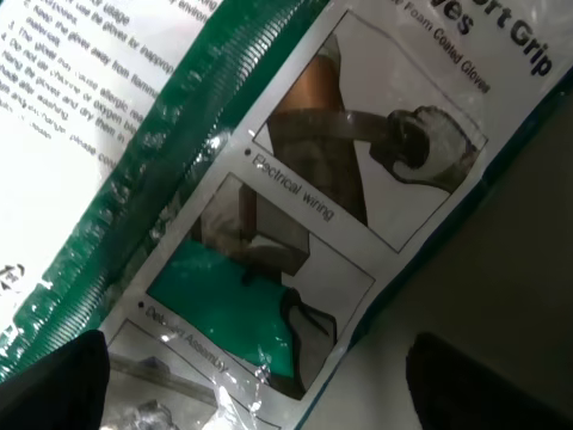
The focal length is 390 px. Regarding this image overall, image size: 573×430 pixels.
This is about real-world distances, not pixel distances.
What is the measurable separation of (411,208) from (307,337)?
0.150ft

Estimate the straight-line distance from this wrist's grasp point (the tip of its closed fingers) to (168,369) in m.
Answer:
0.029

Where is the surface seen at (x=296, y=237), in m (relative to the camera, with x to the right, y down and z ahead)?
(0.002, 0.006, 0.106)

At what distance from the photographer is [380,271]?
110mm

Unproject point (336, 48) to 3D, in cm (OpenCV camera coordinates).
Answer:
(1.2, -4.3, 10.1)

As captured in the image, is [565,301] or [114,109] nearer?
[114,109]

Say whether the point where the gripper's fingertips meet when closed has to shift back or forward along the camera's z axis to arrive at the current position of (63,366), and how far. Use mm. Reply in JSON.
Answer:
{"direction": "back", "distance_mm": 20}

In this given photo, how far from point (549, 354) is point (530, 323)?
0.012 meters

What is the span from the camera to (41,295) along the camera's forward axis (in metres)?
0.098

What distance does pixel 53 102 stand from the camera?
0.309 feet

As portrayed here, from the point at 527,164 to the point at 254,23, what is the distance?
0.288 feet

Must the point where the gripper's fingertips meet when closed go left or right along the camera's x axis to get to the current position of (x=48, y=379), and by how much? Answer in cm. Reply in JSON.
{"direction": "left", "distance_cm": 3.6}

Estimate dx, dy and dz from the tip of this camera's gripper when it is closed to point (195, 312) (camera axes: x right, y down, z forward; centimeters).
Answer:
(-1.7, -0.7, 1.1)

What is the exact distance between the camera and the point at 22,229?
9.6 centimetres

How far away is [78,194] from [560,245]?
13.9cm

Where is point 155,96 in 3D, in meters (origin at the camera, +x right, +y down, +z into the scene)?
(-0.033, -0.030, 0.096)

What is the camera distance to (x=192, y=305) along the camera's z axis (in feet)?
0.346

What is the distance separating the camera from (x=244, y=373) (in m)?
0.109

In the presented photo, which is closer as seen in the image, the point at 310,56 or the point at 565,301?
the point at 310,56

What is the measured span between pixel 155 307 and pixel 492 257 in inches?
3.92

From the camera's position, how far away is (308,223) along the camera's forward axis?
105mm

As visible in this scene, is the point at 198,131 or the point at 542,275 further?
the point at 542,275

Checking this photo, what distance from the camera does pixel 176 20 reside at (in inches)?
3.69

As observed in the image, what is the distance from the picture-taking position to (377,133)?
0.105 metres

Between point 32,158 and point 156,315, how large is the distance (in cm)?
5.3
